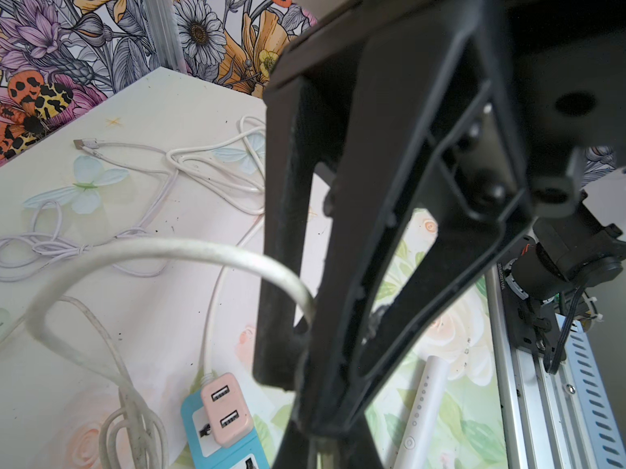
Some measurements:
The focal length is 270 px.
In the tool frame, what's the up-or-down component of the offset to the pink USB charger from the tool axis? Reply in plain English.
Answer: Jog 115 millimeters down.
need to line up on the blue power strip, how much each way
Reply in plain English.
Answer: About 81 millimeters left and 165 millimeters down.
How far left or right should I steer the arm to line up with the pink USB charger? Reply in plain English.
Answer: Probably 72 millimeters left.
